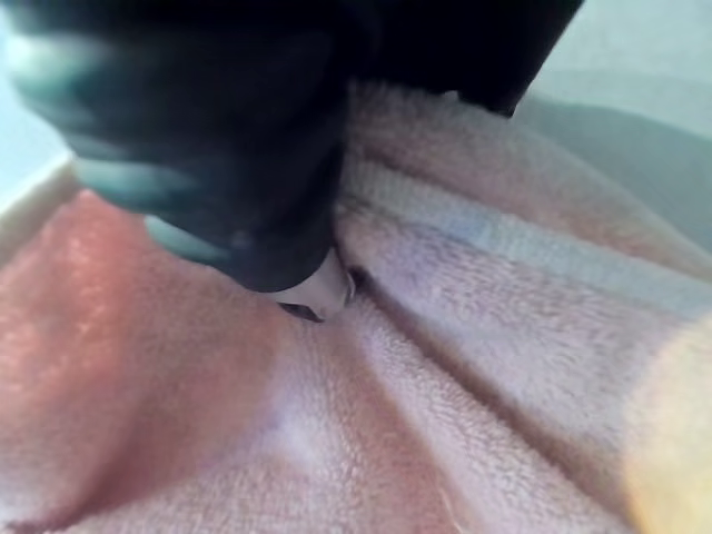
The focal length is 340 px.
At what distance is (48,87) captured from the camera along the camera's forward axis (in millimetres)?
40

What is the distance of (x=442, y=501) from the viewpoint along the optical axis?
96mm

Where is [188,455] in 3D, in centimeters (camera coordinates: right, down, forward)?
(-4.9, 5.5, 10.5)

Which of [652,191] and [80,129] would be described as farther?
[652,191]

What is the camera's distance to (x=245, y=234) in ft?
0.221

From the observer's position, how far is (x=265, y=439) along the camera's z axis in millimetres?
104

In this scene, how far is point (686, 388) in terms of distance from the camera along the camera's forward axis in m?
0.111

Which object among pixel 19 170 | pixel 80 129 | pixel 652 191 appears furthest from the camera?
pixel 19 170

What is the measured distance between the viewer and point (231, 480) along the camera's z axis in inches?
3.96

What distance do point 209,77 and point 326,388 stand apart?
0.085 meters

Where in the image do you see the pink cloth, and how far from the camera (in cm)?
(444, 391), 9.5 cm

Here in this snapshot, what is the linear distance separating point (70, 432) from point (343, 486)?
9.0cm

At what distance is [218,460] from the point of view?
0.103 m

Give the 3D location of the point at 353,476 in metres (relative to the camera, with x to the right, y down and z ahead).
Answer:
(0.002, 0.058, 0.099)

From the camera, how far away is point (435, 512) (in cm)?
9.6

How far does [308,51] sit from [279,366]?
84 mm

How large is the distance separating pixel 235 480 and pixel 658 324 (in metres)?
0.146

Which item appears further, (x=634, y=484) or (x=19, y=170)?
(x=19, y=170)
